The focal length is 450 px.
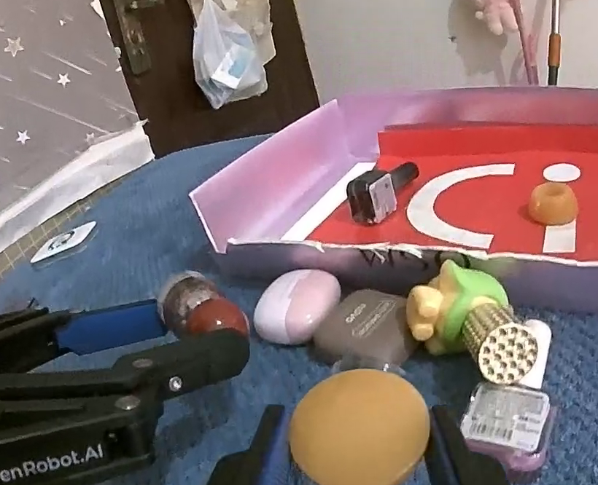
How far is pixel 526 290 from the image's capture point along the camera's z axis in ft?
0.669

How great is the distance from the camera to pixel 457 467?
78 millimetres

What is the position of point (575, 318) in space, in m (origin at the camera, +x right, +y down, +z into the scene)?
(0.140, 0.036, 0.194)

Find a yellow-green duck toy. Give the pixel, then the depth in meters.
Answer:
[445, 304], 0.189 meters

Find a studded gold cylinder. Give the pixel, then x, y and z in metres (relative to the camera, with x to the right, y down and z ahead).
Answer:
(505, 351), at (0.079, 0.041, 0.156)

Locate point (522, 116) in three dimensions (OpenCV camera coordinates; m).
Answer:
(0.197, -0.120, 0.359)

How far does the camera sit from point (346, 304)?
9.30 inches

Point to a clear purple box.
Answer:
(509, 418)

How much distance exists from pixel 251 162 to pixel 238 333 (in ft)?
0.699

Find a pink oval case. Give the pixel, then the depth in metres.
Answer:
(294, 304), 0.242 metres

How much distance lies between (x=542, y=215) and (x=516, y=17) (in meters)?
1.120

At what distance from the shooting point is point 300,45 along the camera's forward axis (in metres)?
1.531

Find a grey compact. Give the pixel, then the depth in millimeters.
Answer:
(367, 333), 210 millimeters

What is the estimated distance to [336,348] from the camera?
0.695 ft

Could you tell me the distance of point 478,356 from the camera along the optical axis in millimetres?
160

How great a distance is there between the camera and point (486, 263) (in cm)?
20.2

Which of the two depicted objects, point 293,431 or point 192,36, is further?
point 192,36

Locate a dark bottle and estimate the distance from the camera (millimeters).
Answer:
[381,191], 333 millimeters

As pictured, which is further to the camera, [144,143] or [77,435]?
[144,143]

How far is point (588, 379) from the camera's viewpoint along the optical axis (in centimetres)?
16.2

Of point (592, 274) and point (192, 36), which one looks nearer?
point (592, 274)

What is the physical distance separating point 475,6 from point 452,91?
3.353 ft

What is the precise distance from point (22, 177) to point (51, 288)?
0.391m
